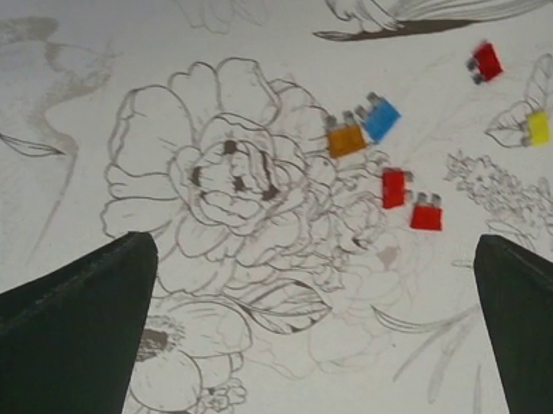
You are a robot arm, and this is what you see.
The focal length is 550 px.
How big is the sideways gap from the hand to the tiny blue fuse at x=383, y=113, and which way? I need it in cm. Reply in plain English.
=> The arm's lateral step to align the jaws with the tiny blue fuse at x=383, y=113 is 3.8 cm to the right.
Q: how far are the fingertips from the yellow fuse at x=536, y=123? I need it in cm. Reply in plain English.
=> Straight-line range from the fingertips to the yellow fuse at x=536, y=123: 22.8 cm.
From the tips of the fingers, how far forward along the approach axis is the tiny blue fuse at x=383, y=113? I need it in cm. Reply in plain English.
=> The remaining forward travel before the fingers are even with the tiny blue fuse at x=383, y=113 is 11.9 cm.
